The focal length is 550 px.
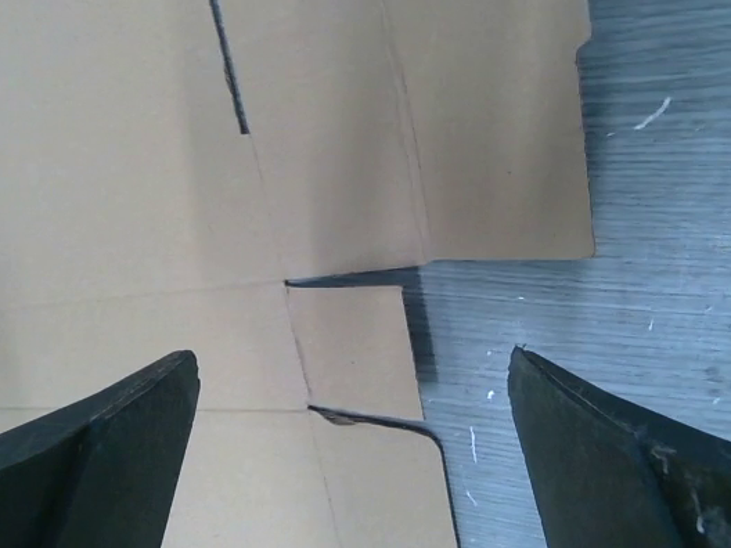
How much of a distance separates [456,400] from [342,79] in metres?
0.132

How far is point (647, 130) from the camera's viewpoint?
0.563ft

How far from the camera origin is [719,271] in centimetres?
17.6

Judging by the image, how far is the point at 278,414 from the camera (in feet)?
0.830

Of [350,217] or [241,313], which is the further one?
[241,313]

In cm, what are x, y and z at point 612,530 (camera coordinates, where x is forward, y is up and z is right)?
(8.8, -4.2, 4.1)

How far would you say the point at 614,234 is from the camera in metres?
0.183

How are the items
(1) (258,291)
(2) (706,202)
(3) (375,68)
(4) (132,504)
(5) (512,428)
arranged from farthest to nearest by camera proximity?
(1) (258,291)
(5) (512,428)
(3) (375,68)
(2) (706,202)
(4) (132,504)

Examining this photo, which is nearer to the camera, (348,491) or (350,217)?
(350,217)

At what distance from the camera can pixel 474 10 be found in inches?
7.04

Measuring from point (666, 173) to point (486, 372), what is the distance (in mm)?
94

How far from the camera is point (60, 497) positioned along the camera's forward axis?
0.262 feet

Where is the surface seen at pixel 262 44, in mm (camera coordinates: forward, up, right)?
(206, 86, -39)

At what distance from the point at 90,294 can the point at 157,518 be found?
187mm

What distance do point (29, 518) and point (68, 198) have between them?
22.2 cm

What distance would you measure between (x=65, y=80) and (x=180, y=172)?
69 millimetres

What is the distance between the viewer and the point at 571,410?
0.105 m

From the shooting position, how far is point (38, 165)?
26.1cm

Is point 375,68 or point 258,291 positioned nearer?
point 375,68

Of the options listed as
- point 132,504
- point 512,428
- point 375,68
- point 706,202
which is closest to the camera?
point 132,504

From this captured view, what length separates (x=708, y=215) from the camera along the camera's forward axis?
0.172 metres

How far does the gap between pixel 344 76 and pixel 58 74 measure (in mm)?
137

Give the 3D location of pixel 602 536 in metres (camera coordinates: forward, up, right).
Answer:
(0.092, -0.045, 0.041)
